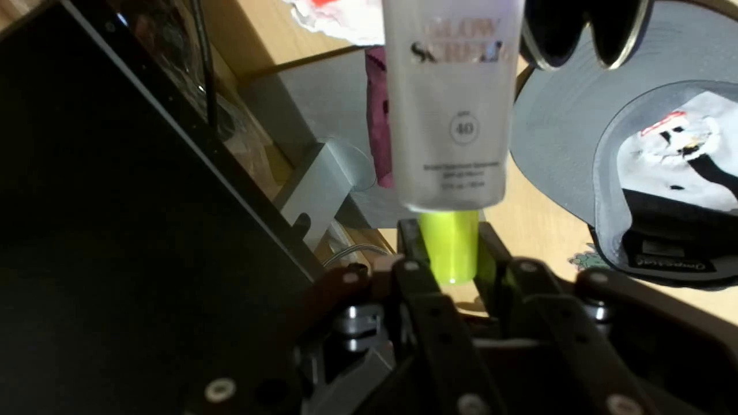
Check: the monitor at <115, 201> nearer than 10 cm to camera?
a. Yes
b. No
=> b
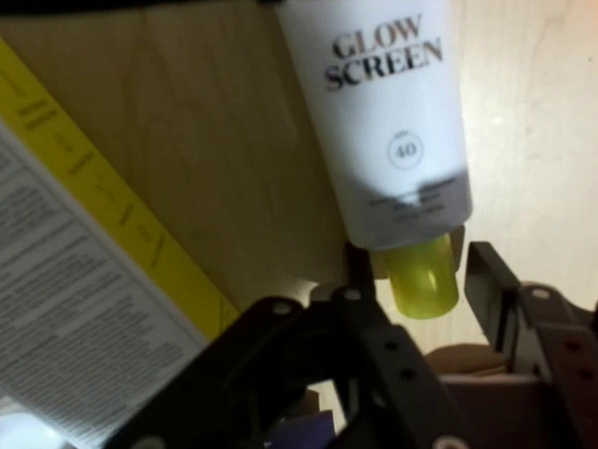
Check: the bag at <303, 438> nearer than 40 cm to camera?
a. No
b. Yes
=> b
